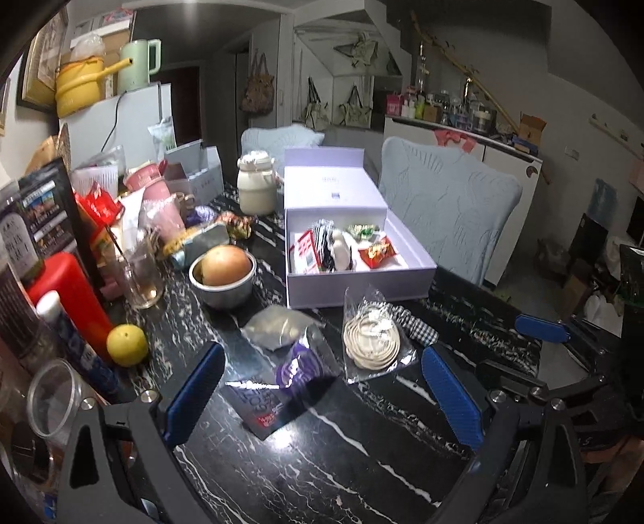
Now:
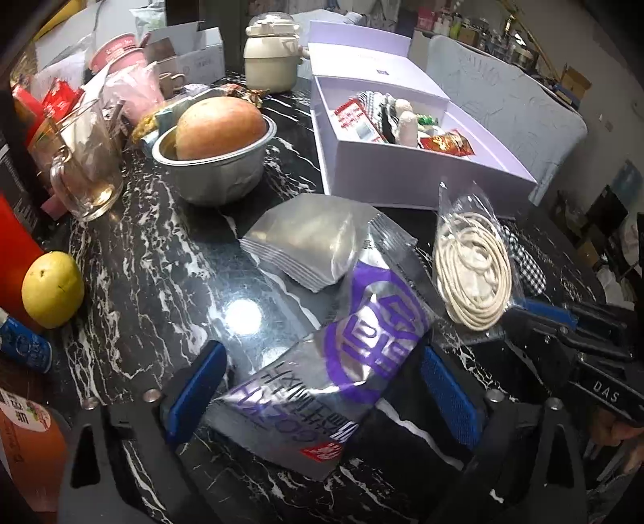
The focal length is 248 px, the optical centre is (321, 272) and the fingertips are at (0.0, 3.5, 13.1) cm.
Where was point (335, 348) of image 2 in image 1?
[280, 373]
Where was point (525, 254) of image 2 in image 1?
[416, 322]
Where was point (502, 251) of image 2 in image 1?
[392, 324]
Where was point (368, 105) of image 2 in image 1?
[316, 235]
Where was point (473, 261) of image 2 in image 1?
[370, 332]
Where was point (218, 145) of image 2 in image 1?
[226, 279]
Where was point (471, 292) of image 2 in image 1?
[368, 349]
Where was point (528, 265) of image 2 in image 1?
[417, 328]
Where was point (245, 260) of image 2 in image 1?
[243, 339]
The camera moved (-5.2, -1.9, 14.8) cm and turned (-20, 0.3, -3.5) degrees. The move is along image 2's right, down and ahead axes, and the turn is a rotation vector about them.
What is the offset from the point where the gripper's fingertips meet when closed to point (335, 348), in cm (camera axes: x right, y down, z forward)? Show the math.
Match in image 1: (280, 373)
Lens distortion: too large to triangulate
Estimated depth ~ 9.3 cm
Right of the camera = (x - centre x) * depth / focal length = (335 - 321) * 9.3 / 248 = 0.5 cm
Down from the camera = (y - centre y) * depth / focal length = (348 - 272) * 9.3 / 248 = 2.9 cm
From the fingertips = (right, down, depth) - fingertips = (0.5, 2.9, 9.3) - (0.0, 3.5, 13.1) = (0.5, -0.6, -3.8) cm
Would the fingertips close on that exact spot? maybe
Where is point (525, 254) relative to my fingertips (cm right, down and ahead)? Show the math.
Match in image 1: (416, 322)
Lens distortion: too large to triangulate
Estimated depth ~ 15.4 cm
Right of the camera ~ 17.1 cm
Down from the camera ~ -1.5 cm
From the fingertips = (right, down, depth) - fingertips = (17.1, -1.5, 15.4) - (0.0, 3.5, 13.1) = (17.1, -5.0, 2.3) cm
Would the fingertips close on that exact spot? no
